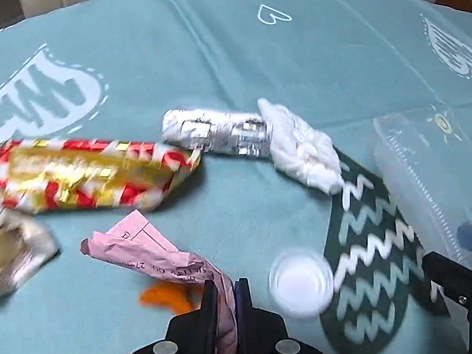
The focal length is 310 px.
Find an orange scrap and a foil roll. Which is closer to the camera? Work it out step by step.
Orange scrap: at (169, 296), depth ≈ 16.2 cm
Foil roll: at (215, 131), depth ≈ 20.2 cm
Compare the depths: 16.2 < 20.2
Answer: orange scrap
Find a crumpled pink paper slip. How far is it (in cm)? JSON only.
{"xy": [154, 253], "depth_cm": 13.0}
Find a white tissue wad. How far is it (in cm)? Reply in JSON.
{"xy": [304, 149], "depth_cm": 19.8}
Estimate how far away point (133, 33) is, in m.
0.286
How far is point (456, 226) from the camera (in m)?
0.170
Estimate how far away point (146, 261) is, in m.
0.130
